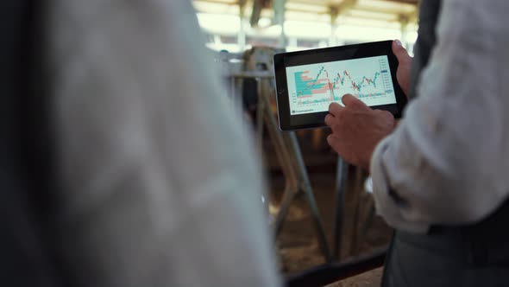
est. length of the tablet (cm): 22.5
